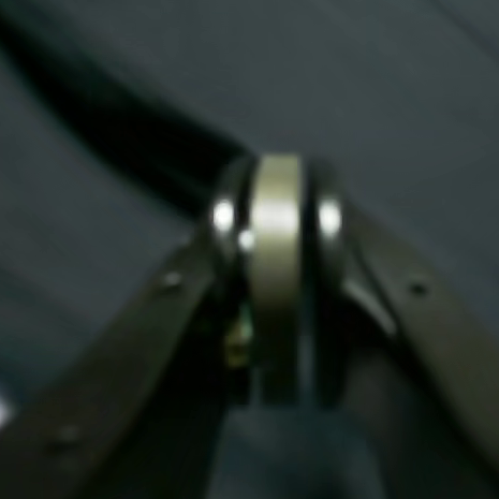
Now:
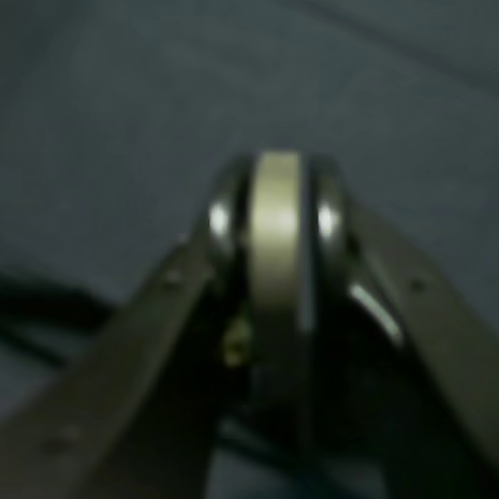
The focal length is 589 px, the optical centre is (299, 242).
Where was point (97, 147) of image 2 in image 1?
[216, 34]
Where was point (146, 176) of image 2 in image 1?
[252, 68]
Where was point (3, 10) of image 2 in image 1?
out of view
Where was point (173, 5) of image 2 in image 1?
out of view
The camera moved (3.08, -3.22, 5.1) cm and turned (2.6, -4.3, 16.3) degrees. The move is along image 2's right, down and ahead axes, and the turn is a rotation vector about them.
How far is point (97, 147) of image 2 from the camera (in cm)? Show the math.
In image 1: (216, 34)
Lens distortion: small
With the camera's turn undone = (216, 34) rotated by (-2.6, 4.3, -16.3) degrees = (211, 90)
Shift in x = 211 − 97 = 114 px
Pixels from centre = 211 − 299 = -88 px
Depth = (focal length × move right − pixels from centre × move ahead) / shift = (589 × 3.08 − (-88) × 5.1) / 114 = (1814.12 − (-448.8)) / 114 = 2262.92 / 114 = 19.9 cm
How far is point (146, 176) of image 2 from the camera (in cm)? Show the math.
In image 1: (252, 68)
Lens distortion: small
With the camera's turn undone = (252, 68) rotated by (-2.6, 4.3, -16.3) degrees = (254, 111)
Shift in x = 254 − 146 = 108 px
Pixels from centre = 254 − 299 = -45 px
Depth = (focal length × move right − pixels from centre × move ahead) / shift = (589 × 3.08 − (-45) × 5.1) / 108 = (1814.12 − (-229.5)) / 108 = 2043.62 / 108 = 18.9 cm
